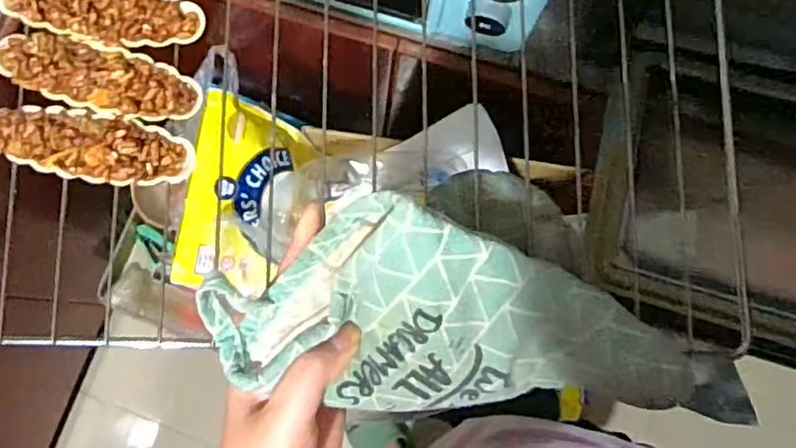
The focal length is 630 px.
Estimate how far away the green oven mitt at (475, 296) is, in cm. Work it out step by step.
Endpoints: (214, 349), (725, 356)
Real size ≈ 24.3 cm
Size in the image = √((725 − 214)² + (356 − 349)²) = 511 px
Depth = focal length × real size / size in the image = 630 × 24.3 / 511 = 30.0 cm
